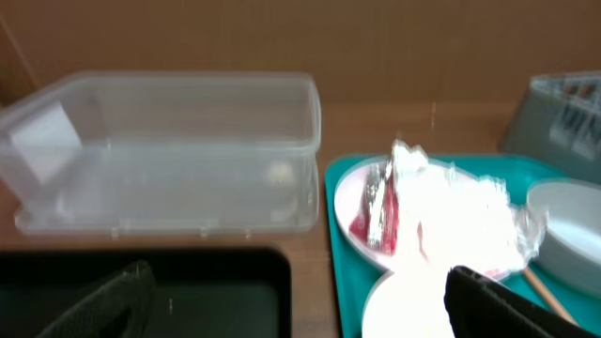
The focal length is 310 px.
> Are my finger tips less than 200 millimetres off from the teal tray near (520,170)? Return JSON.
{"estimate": false}
